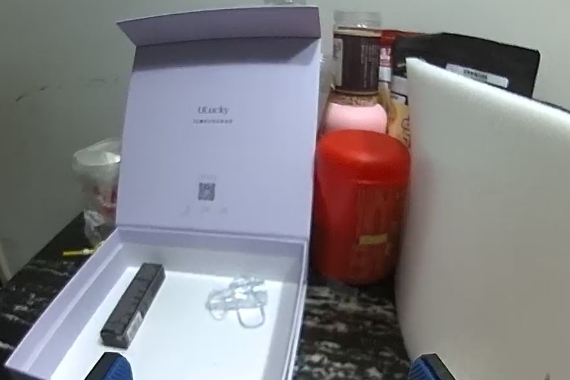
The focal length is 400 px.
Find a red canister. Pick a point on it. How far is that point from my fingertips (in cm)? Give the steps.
Where the fingertips would meet: pixel (275, 354), depth ~ 12.9 cm
Red canister: pixel (362, 171), depth ~ 35.8 cm
Forward = object depth - fingertip depth = 35.8 - 12.9 = 22.9 cm
Right of the fingertips ~ 8.3 cm
Down from the fingertips ~ -10.6 cm
Total distance = sqrt(forward**2 + right**2 + down**2) = sqrt(22.9**2 + 8.3**2 + (-10.6)**2) = 26.6 cm
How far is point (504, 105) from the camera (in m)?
0.19
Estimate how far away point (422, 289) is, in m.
0.32
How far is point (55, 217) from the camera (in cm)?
77.0
